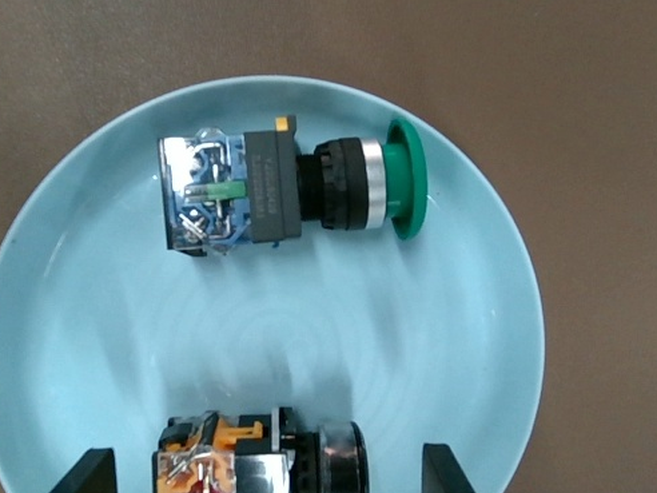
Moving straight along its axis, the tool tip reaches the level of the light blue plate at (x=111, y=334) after 0.6 in.
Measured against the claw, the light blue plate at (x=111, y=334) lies left.
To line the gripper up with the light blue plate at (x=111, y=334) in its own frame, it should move 2.2 in left and 1.4 in up.
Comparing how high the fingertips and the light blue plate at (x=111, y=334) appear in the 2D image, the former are lower.
